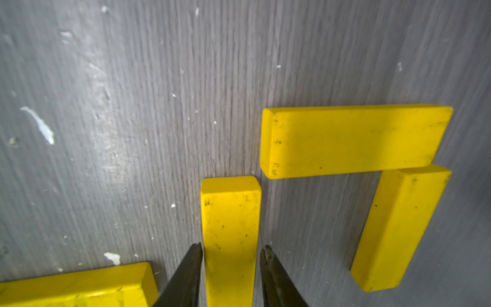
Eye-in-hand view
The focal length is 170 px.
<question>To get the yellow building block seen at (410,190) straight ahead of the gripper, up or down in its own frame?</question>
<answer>Up.</answer>
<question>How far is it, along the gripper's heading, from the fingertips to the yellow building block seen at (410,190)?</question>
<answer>Roughly 13 millimetres.</answer>
